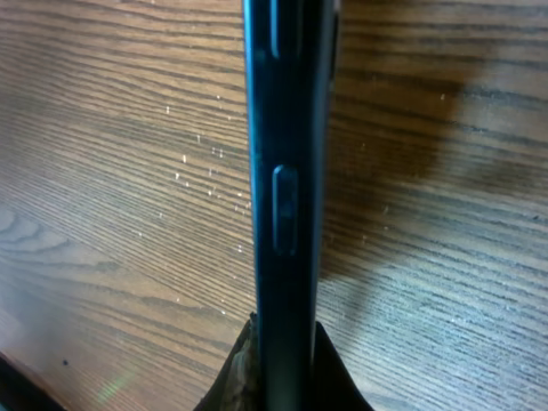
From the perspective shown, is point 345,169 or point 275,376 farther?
point 345,169

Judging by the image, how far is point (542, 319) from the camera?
0.365 ft

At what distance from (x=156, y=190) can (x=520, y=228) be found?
15.7 cm

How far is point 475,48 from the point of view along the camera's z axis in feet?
0.33

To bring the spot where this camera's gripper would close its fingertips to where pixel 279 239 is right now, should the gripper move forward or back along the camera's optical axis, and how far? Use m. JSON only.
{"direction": "back", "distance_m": 0.043}

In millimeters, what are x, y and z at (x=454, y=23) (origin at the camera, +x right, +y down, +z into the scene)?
(51, -51, 100)

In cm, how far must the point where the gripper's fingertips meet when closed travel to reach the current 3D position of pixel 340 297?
6.0

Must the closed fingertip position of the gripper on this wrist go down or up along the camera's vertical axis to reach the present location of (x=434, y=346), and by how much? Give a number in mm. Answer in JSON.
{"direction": "down", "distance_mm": 18}

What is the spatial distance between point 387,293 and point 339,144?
5.9 cm

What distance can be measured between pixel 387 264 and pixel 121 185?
14.6 centimetres

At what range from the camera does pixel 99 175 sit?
8.35 inches

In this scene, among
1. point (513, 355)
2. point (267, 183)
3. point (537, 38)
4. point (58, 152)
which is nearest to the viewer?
point (267, 183)

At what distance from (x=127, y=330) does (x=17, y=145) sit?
0.462ft

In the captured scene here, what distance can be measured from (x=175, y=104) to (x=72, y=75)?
0.239 feet

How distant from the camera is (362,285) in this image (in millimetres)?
143

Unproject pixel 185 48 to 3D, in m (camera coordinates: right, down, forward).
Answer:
(-0.036, -0.064, 0.153)

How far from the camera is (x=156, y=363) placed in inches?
9.63

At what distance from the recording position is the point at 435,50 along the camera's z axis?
10.5 cm

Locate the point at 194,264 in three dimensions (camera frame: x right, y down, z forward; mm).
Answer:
(-40, 30, 192)

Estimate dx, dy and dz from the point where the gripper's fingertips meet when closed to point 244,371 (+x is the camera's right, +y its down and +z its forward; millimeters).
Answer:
(-11, -5, -30)

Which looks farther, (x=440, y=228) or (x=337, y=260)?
(x=337, y=260)

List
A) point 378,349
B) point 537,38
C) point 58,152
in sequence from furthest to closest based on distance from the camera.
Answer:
point 58,152
point 378,349
point 537,38

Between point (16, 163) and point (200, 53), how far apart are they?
0.18 metres

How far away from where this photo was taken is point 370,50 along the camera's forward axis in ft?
0.38

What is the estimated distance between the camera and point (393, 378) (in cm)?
14.9

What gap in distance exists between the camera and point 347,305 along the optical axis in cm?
15.0
